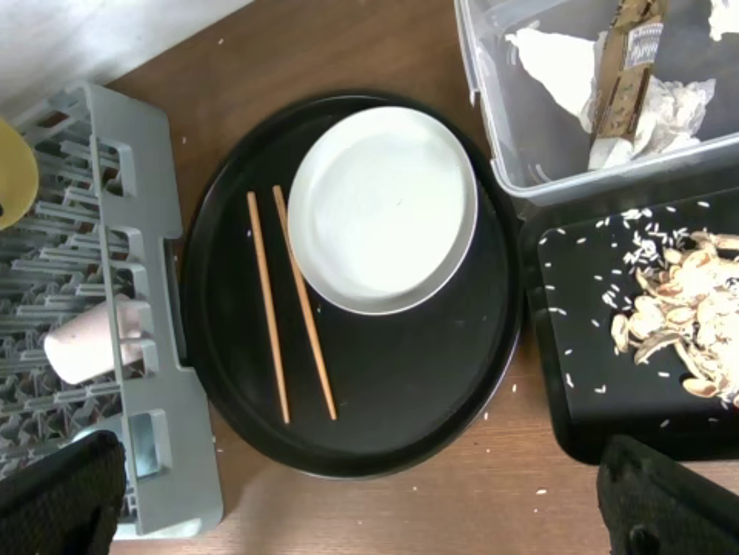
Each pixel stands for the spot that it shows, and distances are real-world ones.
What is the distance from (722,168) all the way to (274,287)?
0.392 m

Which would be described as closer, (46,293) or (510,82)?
(510,82)

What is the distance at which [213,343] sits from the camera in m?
0.543

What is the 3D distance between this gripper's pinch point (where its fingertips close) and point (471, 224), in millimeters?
344

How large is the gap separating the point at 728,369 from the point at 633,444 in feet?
1.089

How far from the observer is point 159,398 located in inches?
19.38

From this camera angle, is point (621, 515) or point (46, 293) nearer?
point (621, 515)

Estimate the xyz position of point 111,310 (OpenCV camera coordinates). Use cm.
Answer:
(-24.9, 3.2, 47.6)

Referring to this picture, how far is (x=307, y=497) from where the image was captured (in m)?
0.489

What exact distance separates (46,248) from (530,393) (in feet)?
1.807

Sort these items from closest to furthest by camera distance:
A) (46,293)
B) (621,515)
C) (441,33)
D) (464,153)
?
(621,515) < (464,153) < (441,33) < (46,293)

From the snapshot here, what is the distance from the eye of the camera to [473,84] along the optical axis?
338mm

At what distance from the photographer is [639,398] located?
37.1 centimetres

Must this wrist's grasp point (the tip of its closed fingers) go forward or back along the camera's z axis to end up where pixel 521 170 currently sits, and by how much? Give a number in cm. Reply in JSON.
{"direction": "forward", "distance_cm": 30.0}

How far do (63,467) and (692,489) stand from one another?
0.093m

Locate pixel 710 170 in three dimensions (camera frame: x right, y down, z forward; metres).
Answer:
(0.243, -0.076, 0.359)

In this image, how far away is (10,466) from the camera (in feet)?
2.107

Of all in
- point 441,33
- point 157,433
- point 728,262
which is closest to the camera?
point 728,262

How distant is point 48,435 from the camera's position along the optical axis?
0.633 meters

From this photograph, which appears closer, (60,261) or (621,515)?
(621,515)

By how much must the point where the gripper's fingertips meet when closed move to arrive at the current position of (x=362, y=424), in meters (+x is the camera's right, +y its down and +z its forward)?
(-0.004, 0.102, 0.369)

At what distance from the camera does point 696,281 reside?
1.174ft

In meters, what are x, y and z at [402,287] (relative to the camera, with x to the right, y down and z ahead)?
(0.030, 0.009, 0.453)

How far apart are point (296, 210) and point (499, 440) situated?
10.90 inches

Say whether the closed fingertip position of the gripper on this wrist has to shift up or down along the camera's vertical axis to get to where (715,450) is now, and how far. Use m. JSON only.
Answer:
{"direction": "down", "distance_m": 0.084}

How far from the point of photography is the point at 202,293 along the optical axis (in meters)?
0.550

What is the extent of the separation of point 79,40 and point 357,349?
1.584ft
